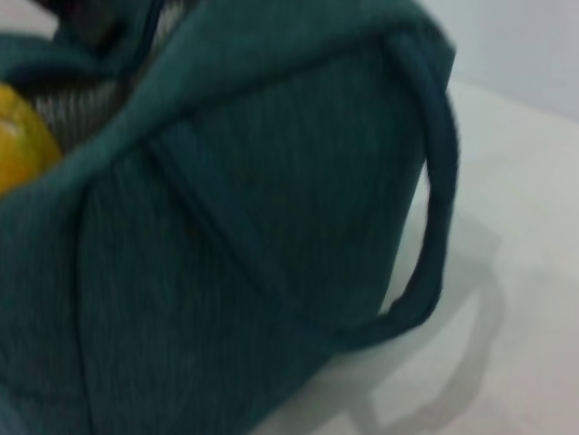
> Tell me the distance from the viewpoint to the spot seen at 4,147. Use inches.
8.9
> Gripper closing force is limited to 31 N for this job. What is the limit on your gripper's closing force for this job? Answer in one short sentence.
The closing force is limited to 31 N.
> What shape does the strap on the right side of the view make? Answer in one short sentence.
It makes a curved loop.
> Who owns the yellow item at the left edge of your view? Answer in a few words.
Can't tell from the photo.
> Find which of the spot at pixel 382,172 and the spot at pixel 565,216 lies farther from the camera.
spot at pixel 565,216
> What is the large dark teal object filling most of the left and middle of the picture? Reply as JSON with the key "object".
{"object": "fabric bag"}
